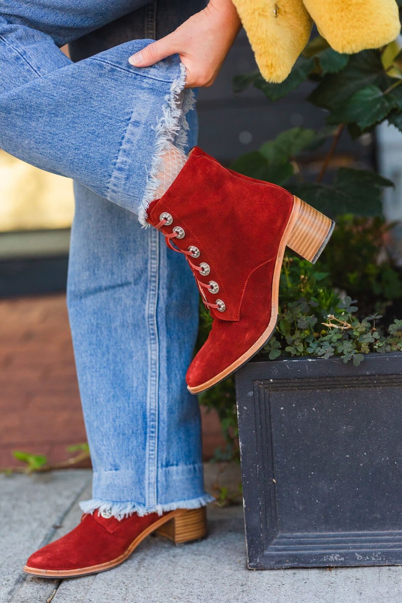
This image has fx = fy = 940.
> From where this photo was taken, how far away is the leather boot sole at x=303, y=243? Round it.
120 centimeters
